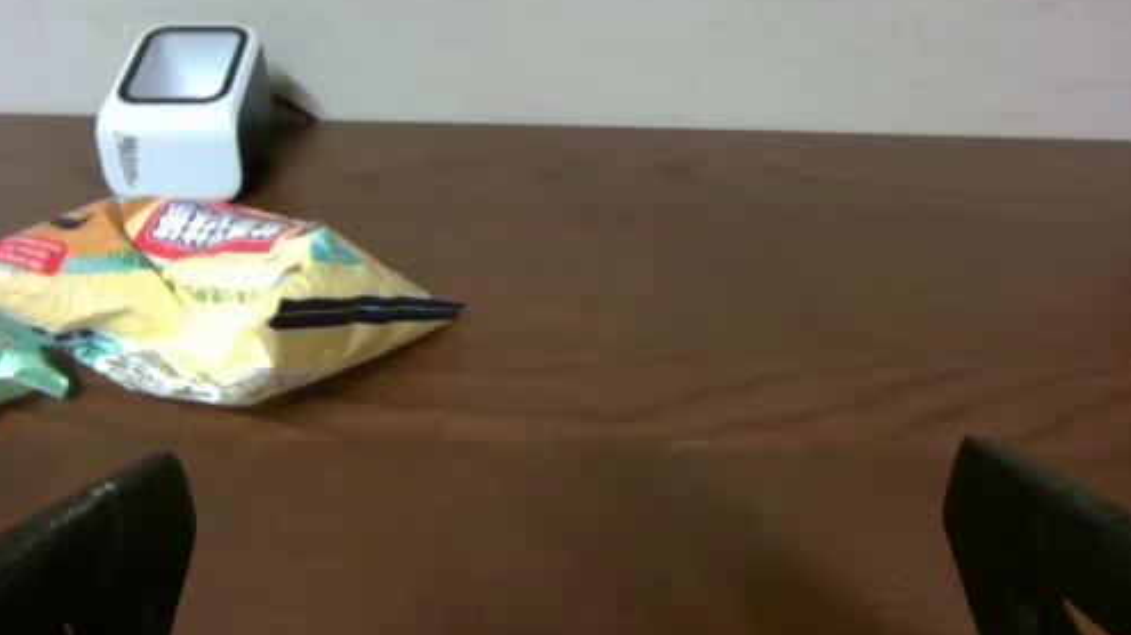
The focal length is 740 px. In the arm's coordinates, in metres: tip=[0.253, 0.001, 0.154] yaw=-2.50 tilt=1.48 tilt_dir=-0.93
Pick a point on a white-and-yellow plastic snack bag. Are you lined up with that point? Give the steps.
White-and-yellow plastic snack bag: pixel (213, 302)
Going straight down, the gripper lands: below the image
Gap right in the image ≈ -0.152 m
Gap up in the image ≈ 0.205 m
Image right, in the arm's axes = (cos(yaw), sin(yaw)) = (cos(-2.50), sin(-2.50)) = (-0.801, -0.598)
Image up, in the arm's axes = (-sin(yaw), cos(yaw)) = (0.598, -0.801)
Move = gap right · image right + gap up · image up = -0.152 · (-0.801, -0.598) + 0.205 · (0.598, -0.801) = (0.244, -0.073) m
Target = tip + move = (0.253, 0.001) + (0.244, -0.073) = (0.497, -0.072) m
Length of the move = √(0.244² + (-0.073)²) = 0.255 m
Lined up (within 0.02 m)? 0.255 ≥ 0.02, so no
